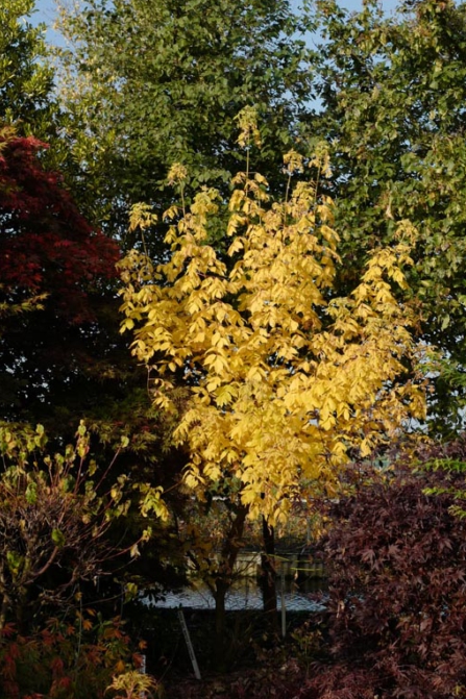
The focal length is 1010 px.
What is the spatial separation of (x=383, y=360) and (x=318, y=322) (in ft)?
2.60

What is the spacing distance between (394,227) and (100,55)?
13.2ft

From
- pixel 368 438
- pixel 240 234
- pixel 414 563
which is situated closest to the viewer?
pixel 414 563

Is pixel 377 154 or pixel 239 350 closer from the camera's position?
pixel 239 350

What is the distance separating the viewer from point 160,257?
10.2 m

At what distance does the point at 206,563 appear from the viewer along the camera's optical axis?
25.3 feet

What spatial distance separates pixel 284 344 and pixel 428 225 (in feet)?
7.55

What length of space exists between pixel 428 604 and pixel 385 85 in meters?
5.81

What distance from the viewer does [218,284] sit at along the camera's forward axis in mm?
7029

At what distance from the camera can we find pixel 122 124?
10.4 meters

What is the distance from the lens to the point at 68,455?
585cm

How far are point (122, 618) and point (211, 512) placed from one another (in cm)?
150

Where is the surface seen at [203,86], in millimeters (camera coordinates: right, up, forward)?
(-271, 2435, 9334)

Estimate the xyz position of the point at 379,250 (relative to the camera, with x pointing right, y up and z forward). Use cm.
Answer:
(110, 74, 752)

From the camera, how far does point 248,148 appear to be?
882 centimetres

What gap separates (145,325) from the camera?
7354mm

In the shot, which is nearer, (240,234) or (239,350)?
(239,350)

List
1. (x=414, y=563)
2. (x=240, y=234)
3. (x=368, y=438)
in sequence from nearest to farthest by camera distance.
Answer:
(x=414, y=563)
(x=368, y=438)
(x=240, y=234)

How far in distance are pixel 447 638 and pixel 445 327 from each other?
419cm

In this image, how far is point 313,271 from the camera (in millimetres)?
7139

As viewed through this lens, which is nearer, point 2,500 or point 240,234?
point 2,500

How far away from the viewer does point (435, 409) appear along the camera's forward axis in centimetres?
902

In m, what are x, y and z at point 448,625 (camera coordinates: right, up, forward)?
(1.08, -1.38, 5.05)
